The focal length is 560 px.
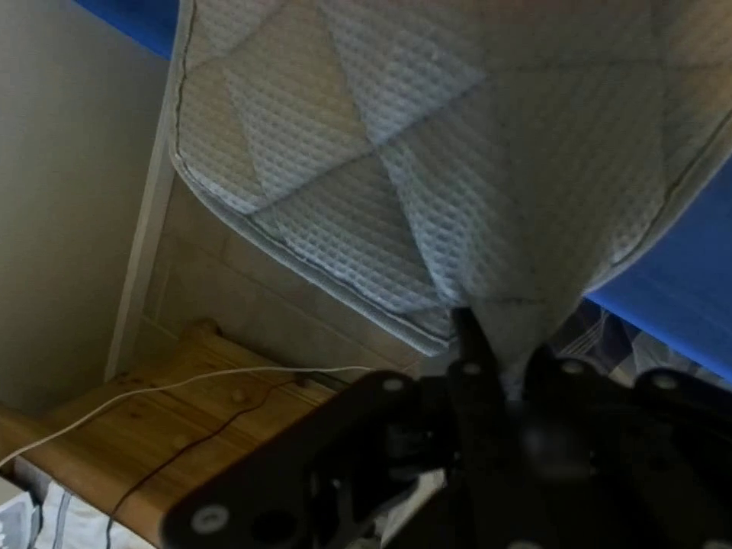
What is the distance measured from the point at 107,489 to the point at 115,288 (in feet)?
2.353

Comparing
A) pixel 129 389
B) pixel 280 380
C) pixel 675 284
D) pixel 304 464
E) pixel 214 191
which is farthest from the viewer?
pixel 280 380

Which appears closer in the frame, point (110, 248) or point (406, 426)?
point (406, 426)

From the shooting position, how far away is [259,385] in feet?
4.807

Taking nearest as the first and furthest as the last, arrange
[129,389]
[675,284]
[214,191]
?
[214,191], [675,284], [129,389]

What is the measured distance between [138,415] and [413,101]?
4.098 feet

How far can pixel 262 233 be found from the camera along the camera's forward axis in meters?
0.213

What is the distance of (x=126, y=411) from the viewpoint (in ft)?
4.126

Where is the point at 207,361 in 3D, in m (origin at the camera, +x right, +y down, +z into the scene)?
(-0.426, 0.234, 1.530)

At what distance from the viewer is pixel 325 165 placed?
0.198 m

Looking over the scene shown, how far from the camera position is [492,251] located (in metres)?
0.170

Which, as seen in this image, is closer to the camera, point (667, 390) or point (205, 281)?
point (667, 390)

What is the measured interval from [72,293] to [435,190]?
1.520 meters

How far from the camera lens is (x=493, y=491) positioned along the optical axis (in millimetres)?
81

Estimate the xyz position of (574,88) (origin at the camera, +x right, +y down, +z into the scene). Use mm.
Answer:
(61, -55, 161)

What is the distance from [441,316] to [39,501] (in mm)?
1221

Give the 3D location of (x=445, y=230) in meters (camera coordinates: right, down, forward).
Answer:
(0.025, -0.014, 0.177)

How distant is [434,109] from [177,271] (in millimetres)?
1625

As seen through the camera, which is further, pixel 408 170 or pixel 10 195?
pixel 10 195

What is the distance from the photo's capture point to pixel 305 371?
1.575 meters

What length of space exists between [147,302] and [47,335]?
34.1 cm

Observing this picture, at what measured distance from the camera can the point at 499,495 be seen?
80mm

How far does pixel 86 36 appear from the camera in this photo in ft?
3.777
